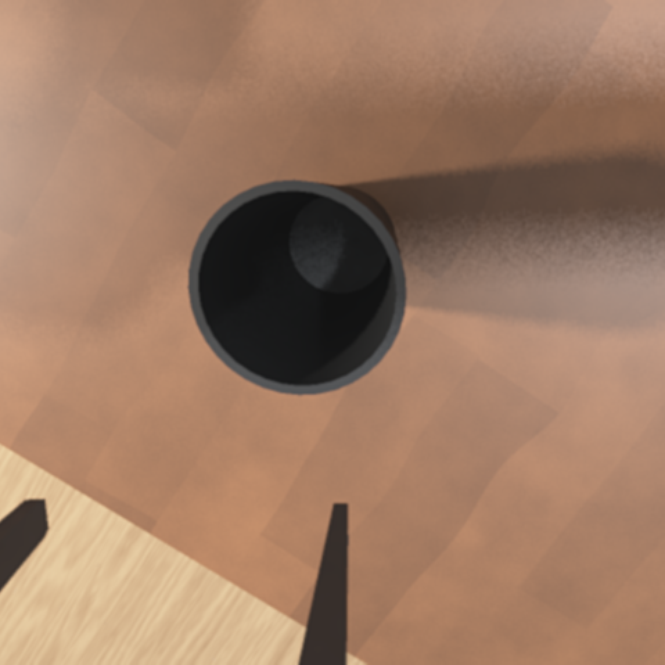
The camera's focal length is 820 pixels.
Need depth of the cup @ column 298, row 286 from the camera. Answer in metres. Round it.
0.32 m
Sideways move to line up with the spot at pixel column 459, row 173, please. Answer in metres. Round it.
0.05 m right
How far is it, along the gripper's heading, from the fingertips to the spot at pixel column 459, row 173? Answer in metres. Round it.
0.20 m
